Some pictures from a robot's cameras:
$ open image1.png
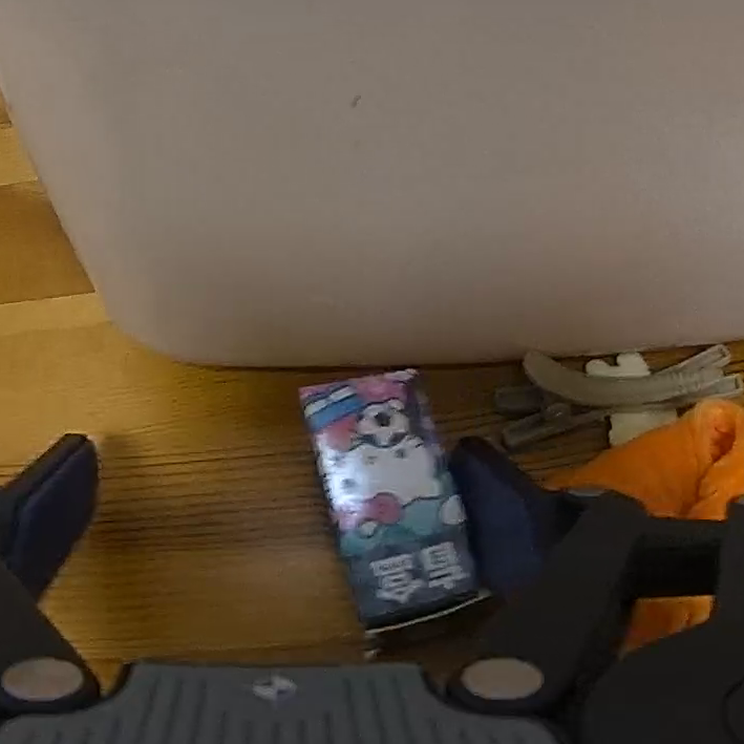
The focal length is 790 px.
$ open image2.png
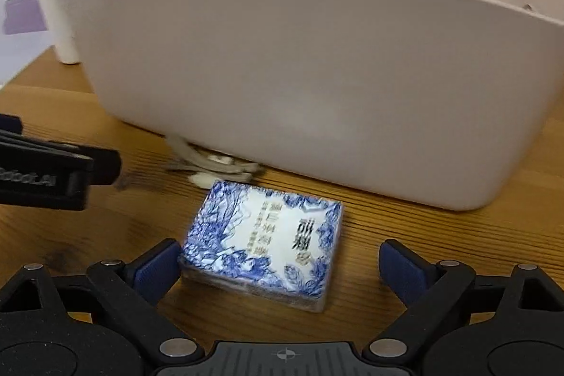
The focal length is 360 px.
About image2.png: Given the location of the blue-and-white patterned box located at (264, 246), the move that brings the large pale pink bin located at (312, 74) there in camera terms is 0.019 m left, 0.070 m down and 0.008 m forward.
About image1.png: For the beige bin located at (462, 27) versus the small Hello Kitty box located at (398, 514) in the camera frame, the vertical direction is up.
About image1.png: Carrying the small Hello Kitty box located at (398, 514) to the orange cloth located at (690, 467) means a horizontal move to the right in the frame.
